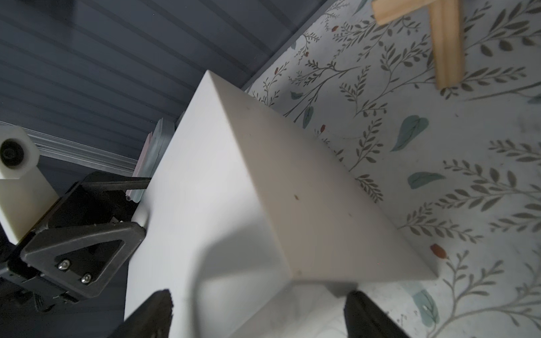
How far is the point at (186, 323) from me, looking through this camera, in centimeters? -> 9.6 cm
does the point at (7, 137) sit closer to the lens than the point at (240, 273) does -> No
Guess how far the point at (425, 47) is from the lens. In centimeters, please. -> 20.2 cm
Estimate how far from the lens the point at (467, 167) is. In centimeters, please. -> 15.9 cm
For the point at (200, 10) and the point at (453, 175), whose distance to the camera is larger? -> The point at (200, 10)
